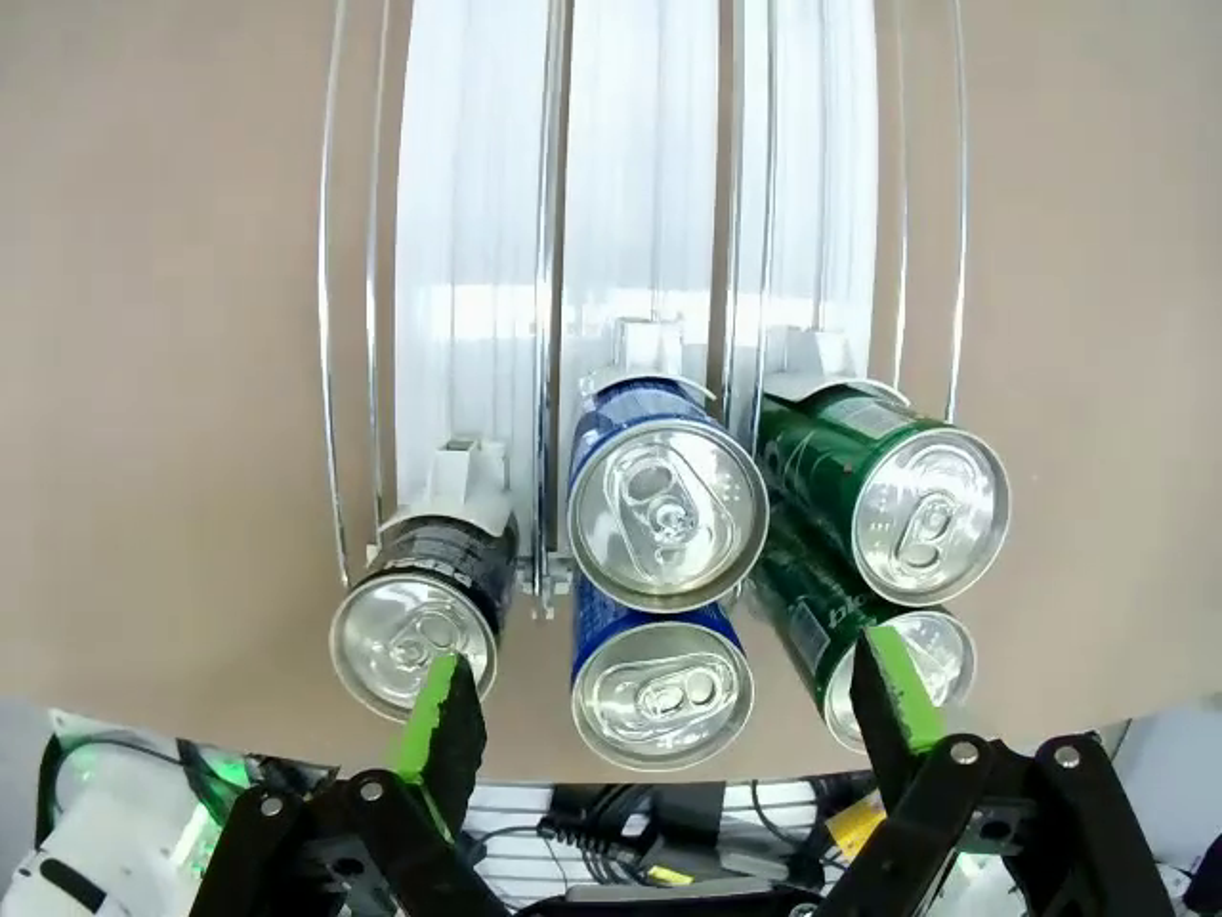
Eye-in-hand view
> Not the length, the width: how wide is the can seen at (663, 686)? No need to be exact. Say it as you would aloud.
Fifty millimetres.
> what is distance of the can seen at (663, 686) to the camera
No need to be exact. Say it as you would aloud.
One hundred eighty-two millimetres.
